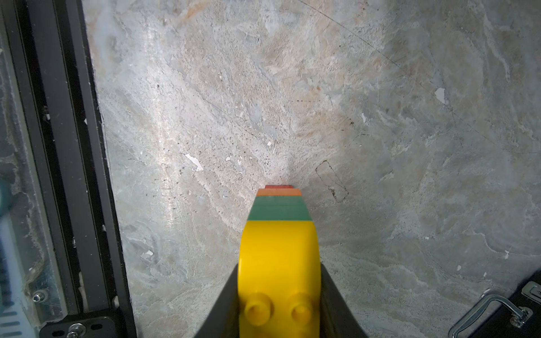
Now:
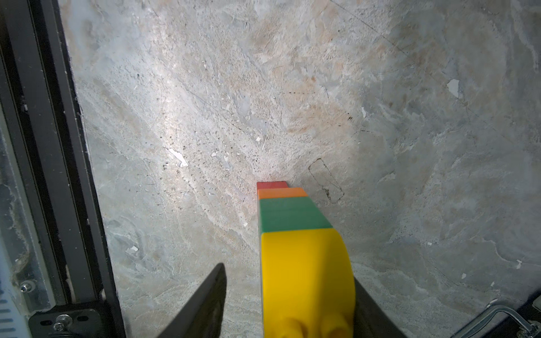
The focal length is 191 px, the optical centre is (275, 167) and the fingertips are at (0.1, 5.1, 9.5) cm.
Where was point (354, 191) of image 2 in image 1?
[357, 190]
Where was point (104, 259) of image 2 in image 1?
[118, 265]
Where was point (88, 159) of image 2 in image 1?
[107, 165]
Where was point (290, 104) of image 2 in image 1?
[298, 111]
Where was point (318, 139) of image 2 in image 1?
[323, 142]
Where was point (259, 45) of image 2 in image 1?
[269, 58]
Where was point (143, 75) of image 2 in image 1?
[163, 85]
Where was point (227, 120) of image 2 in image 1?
[240, 126]
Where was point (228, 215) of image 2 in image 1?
[241, 216]
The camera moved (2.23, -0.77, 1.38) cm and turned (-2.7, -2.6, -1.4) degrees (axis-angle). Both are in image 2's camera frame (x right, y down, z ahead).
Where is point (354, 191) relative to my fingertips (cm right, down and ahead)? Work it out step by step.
Same point in image 1: (357, 190)
Lens distortion: small
Without the rotation = (357, 190) rotated by (2.7, 2.6, 1.4) degrees = (367, 183)
Disparity in x = 367 - 354 = 13 px
Pixels from centre = 367 - 275 = 92 px
Depth = (focal length * move right - pixels from centre * move ahead) / disparity = (191 * 2.23 - 92 * 1.38) / 13 = (425.93 - 126.96) / 13 = 298.97 / 13 = 23.0 cm
Right of the camera = (x - centre x) * depth / focal length = (354 - 275) * 23.0 / 191 = 9.5 cm
Down from the camera = (y - centre y) * depth / focal length = (191 - 167) * 23.0 / 191 = 2.9 cm
Offset = (right, down, depth) - fingertips = (9.5, 2.9, 23.0) - (0.1, 5.1, 9.5) = (9.4, -2.2, 13.5) cm
Between the fingers? no
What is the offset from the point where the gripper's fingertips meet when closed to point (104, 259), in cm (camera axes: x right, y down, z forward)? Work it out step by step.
Same point in image 1: (118, 265)
Lens distortion: small
Without the rotation = (118, 265) rotated by (2.7, 2.6, 1.4) degrees = (133, 247)
Disparity in x = 133 - 104 = 29 px
Pixels from centre = 133 - 275 = -142 px
Depth = (focal length * move right - pixels from centre * move ahead) / disparity = (191 * 2.23 - (-142) * 1.38) / 29 = (425.93 - (-195.96)) / 29 = 621.89 / 29 = 21.4 cm
Right of the camera ≈ -19.3 cm
Down from the camera ≈ 9.7 cm
Offset = (right, down, depth) - fingertips = (-19.3, 9.7, 21.4) - (0.1, 5.1, 9.5) = (-19.4, 4.6, 11.9) cm
Between the fingers? no
